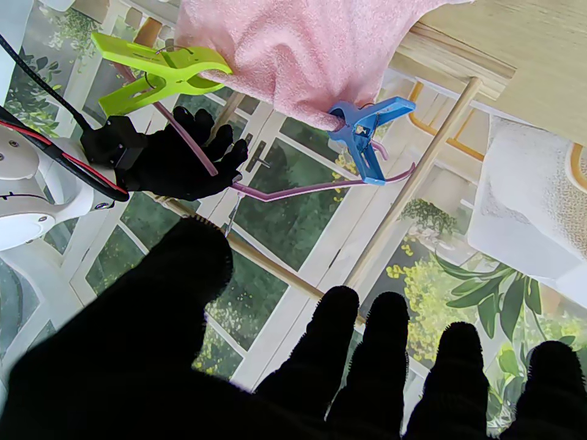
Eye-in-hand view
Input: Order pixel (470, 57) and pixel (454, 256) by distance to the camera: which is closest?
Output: Pixel (470, 57).
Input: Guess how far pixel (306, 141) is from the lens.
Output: 69.2 cm.
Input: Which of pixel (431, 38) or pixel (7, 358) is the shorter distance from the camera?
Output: Pixel (431, 38).
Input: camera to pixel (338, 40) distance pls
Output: 37.7 cm.
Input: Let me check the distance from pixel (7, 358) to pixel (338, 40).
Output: 113.2 cm.
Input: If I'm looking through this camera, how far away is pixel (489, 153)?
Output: 52.5 cm.
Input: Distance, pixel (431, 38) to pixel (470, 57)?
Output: 4.9 cm.
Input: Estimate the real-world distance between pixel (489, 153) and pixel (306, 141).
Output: 34.6 cm.
